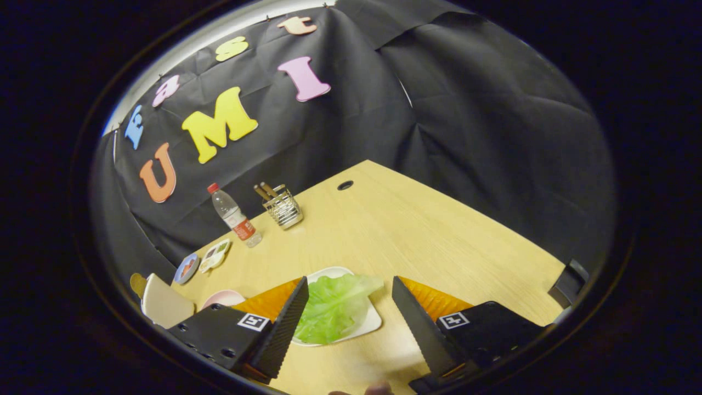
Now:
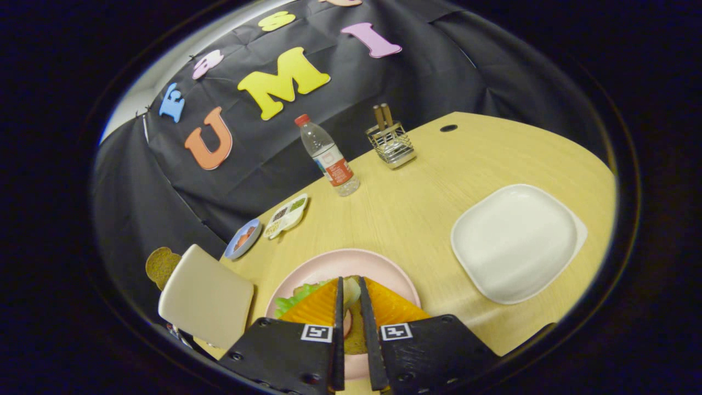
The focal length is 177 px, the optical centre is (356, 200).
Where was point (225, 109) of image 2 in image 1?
[171, 146]
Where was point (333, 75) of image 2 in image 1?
[260, 122]
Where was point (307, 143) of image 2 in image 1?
[217, 207]
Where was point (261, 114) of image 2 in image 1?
[199, 157]
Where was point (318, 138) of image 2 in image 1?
[224, 204]
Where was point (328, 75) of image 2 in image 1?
[256, 121]
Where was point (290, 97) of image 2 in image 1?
[223, 143]
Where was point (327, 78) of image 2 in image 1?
[254, 124]
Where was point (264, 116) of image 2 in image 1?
[201, 159]
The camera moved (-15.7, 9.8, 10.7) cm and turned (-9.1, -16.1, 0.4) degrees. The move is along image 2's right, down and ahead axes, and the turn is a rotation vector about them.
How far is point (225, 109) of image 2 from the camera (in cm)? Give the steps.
In image 1: (171, 146)
Lens distortion: too large to triangulate
Depth by eye ≈ 55.6 cm
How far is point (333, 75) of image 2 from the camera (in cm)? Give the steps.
In image 1: (260, 122)
Lens distortion: too large to triangulate
Depth by eye ≈ 56.4 cm
